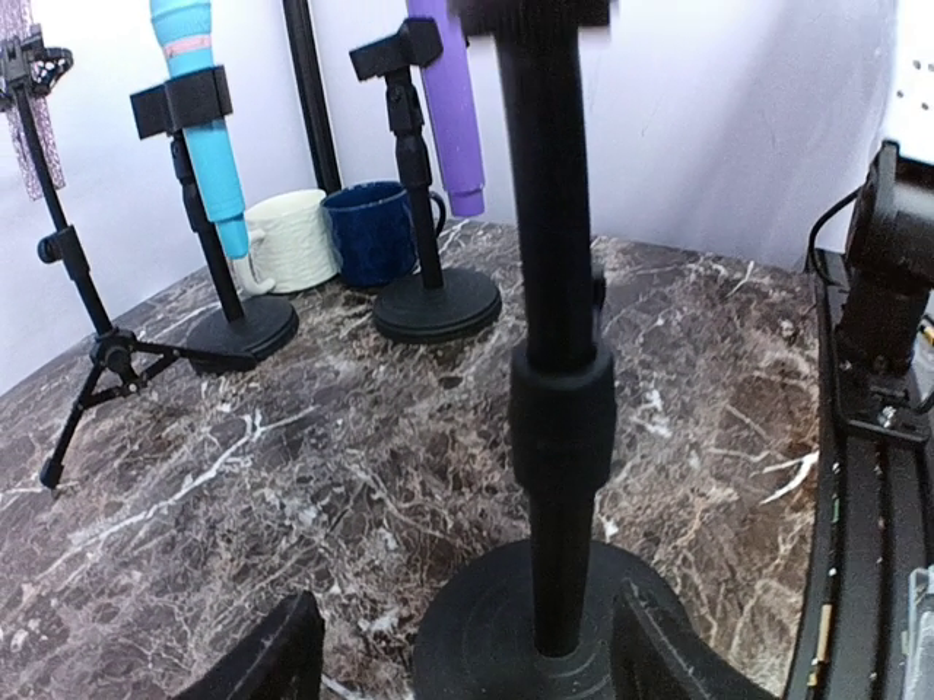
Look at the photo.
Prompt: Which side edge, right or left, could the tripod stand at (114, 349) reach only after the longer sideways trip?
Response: right

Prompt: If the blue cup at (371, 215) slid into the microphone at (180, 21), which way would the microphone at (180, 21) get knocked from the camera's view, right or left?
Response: left

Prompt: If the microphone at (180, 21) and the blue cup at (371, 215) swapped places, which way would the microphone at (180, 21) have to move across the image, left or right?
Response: right

